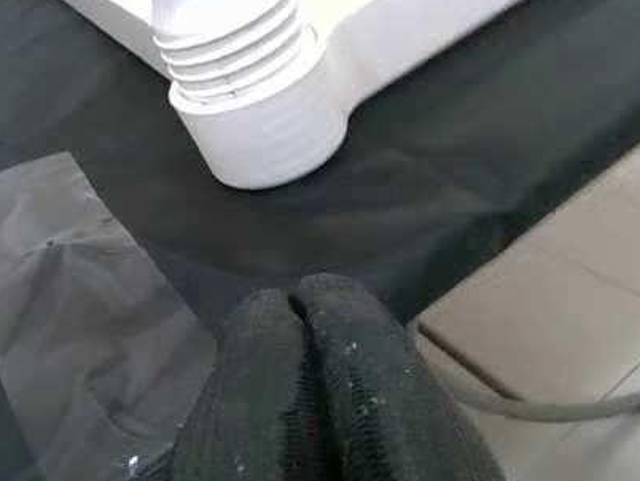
the depth at the spot at x=109, y=422? Roughly is fine.
=> 16 centimeters
Looking at this photo, what's the depth of the spot at x=403, y=220? Roughly is fine.
=> 19 centimeters
Need depth of the spot at x=123, y=244 from the camera. Roughly is fine.
=> 21 centimeters
Determine the distance from the spot at x=123, y=244 to the spot at x=109, y=422. Roughly is fine.
=> 7 centimeters
Does the gap between the lens and the spot at x=319, y=132 exceed 31 centimeters? Answer yes or no.
=> no
Answer this for the image: the spot at x=23, y=182 closer to the camera than the spot at x=0, y=242? Answer yes or no.
=> no
